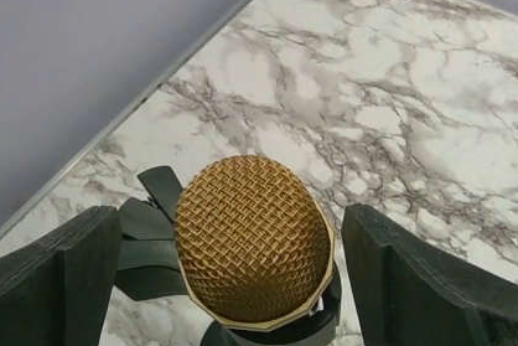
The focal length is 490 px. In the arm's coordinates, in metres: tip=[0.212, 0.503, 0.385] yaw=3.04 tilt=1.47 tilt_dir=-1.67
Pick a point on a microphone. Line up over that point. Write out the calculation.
Microphone: at (250, 251)
Where the gripper would land: (230, 218)
Error right in the image ≈ 0.007 m
Error up in the image ≈ -0.016 m
Image right, in the arm's axes = (cos(yaw), sin(yaw)) = (cos(3.04), sin(3.04)) = (-0.995, 0.101)
Image up, in the arm's axes = (-sin(yaw), cos(yaw)) = (-0.101, -0.995)
Move = error right * image right + error up * image up = 0.007 * (-0.995, 0.101) + (-0.016) * (-0.101, -0.995) = (-0.005, 0.017) m
Goal = tip + move = (0.212, 0.503) + (-0.005, 0.017) = (0.207, 0.520) m
Distance to move = sqrt((-0.005)^2 + 0.017^2) = 0.018 m
Lined up before moving (within 0.02 m)? 0.018 < 0.02, so yes
